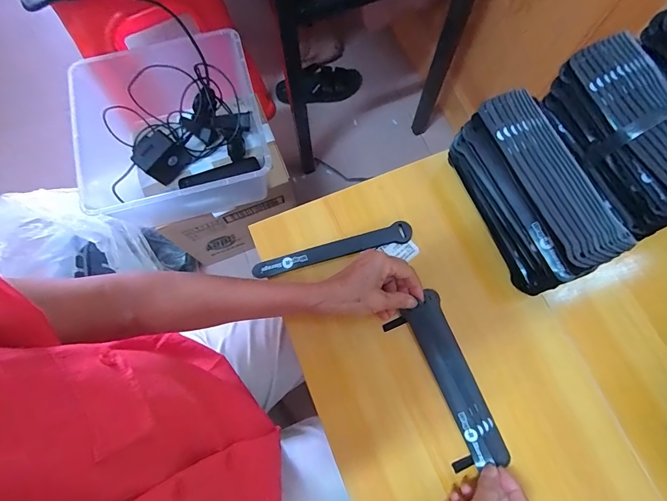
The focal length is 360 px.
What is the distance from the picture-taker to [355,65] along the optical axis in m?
1.11

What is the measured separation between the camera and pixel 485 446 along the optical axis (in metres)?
0.38

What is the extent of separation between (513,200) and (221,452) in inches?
15.45

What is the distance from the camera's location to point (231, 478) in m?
0.34

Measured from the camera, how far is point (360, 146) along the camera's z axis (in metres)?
1.12

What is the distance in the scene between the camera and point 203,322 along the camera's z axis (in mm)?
385

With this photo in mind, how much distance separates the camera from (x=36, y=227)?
0.81 meters

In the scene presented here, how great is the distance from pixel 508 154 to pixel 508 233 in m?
0.09

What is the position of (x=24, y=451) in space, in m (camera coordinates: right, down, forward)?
(-0.156, 0.101, 0.182)

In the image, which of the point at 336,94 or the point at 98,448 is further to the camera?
the point at 336,94

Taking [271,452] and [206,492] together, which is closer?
[206,492]

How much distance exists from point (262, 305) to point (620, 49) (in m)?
0.49

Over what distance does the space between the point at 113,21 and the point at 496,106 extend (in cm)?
78.5

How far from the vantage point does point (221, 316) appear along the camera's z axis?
0.38 m

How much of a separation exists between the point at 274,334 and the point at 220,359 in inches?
3.56

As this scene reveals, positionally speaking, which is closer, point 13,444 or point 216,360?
point 13,444

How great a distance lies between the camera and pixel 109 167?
2.582 feet

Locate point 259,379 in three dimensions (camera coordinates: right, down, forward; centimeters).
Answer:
(-10.5, 18.4, 51.3)

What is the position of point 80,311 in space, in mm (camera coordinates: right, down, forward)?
(-221, 53, 314)

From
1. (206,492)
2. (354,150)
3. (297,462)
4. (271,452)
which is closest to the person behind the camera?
(206,492)

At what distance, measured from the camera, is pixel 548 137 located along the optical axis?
0.39 m

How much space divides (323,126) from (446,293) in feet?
2.46

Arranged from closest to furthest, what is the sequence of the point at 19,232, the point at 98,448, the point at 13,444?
the point at 13,444 → the point at 98,448 → the point at 19,232
